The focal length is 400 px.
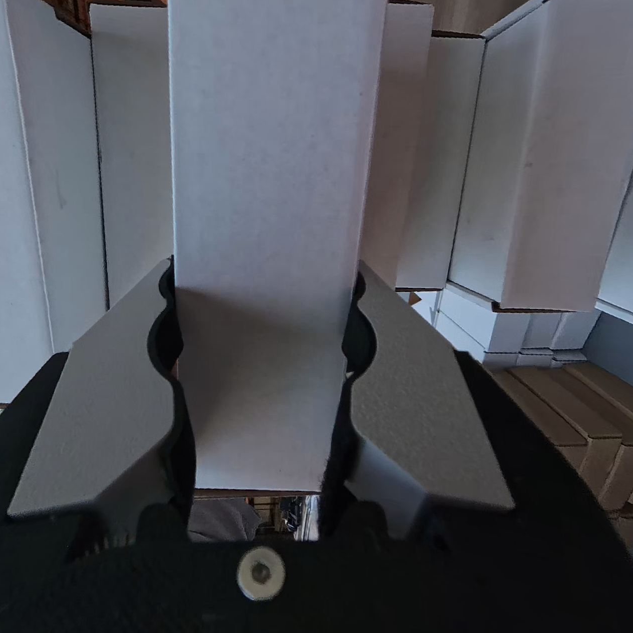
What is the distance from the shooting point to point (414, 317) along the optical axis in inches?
4.16

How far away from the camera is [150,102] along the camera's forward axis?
0.18 meters

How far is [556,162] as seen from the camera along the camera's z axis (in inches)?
8.25

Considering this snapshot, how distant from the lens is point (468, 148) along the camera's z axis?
10.06 inches

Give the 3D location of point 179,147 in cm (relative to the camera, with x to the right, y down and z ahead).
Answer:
(-3.5, -4.3, 9.5)

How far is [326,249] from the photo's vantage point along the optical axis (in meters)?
0.11

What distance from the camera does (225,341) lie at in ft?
0.39

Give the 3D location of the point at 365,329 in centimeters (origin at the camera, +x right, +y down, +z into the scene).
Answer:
(1.1, 0.3, 10.2)

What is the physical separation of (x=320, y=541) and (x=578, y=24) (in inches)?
9.54

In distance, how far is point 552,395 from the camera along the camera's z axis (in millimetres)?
574

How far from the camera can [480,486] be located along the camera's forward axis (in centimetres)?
6.9

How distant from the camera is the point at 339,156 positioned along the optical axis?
0.10m

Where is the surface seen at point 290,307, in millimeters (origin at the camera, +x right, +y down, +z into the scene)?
(-9, -3, 116)

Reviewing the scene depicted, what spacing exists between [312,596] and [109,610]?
0.02 meters

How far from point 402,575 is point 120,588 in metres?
0.04
